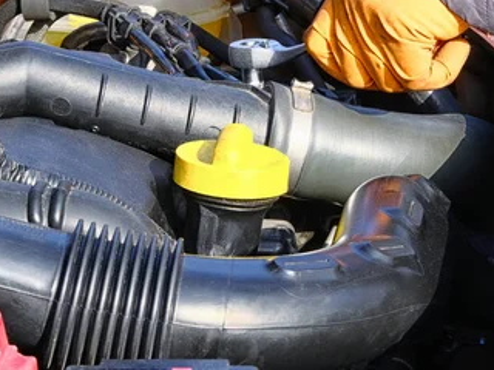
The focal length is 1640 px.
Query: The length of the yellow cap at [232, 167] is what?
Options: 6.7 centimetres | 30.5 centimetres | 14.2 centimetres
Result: 6.7 centimetres
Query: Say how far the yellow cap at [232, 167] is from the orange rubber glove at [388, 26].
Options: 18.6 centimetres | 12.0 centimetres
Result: 18.6 centimetres
